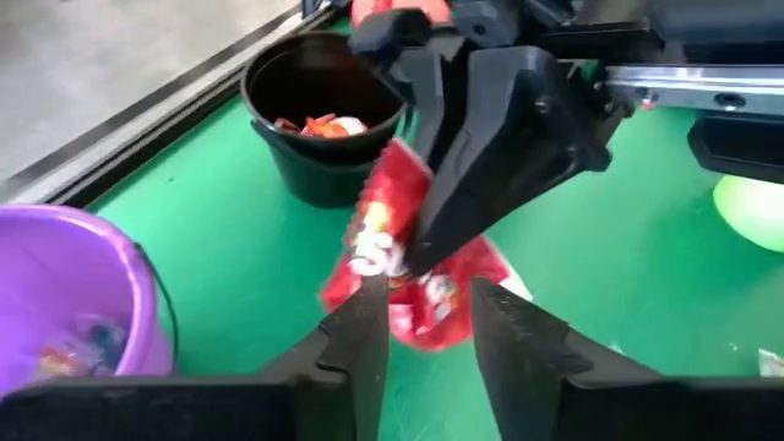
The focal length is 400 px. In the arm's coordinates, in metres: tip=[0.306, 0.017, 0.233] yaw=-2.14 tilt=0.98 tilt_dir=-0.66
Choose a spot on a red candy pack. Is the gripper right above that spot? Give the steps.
Red candy pack: pixel (429, 298)
Spot straight below the gripper: (368, 430)
Offset right in the image: about 0.008 m
Offset up in the image: about 0.017 m
Image right, in the arm's axes = (cos(yaw), sin(yaw)) = (cos(-2.14), sin(-2.14)) = (-0.539, -0.842)
Image up, in the arm's axes = (-sin(yaw), cos(yaw)) = (0.842, -0.539)
Move = offset right * image right + offset up * image up = 0.008 * (-0.539, -0.842) + 0.017 * (0.842, -0.539) = (0.010, -0.016) m
Goal = tip + move = (0.306, 0.017) + (0.010, -0.016) = (0.316, 0.001) m
Distance to move = sqrt(0.010^2 + (-0.016)^2) = 0.019 m
Lined up (within 0.02 m)? 0.019 < 0.02, so yes
